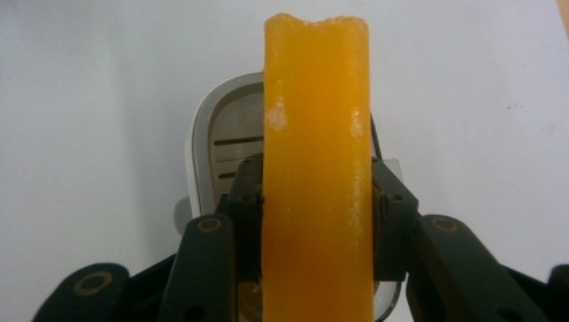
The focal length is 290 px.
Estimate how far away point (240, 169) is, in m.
0.095
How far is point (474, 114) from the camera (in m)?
0.191
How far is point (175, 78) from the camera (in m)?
0.187
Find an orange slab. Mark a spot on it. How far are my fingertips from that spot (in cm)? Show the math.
Where the fingertips would meet: pixel (307, 177), depth ≈ 11.2 cm
Orange slab: pixel (316, 101), depth ≈ 8.3 cm
Forward = object depth − fingertip depth = 8.3 − 11.2 = -2.9 cm
Right of the fingertips ≈ 0.0 cm
Down from the fingertips ≈ -2.3 cm
Total distance = √(forward² + right² + down²) = √((-2.9)² + 0.0² + (-2.3)²) = 3.7 cm
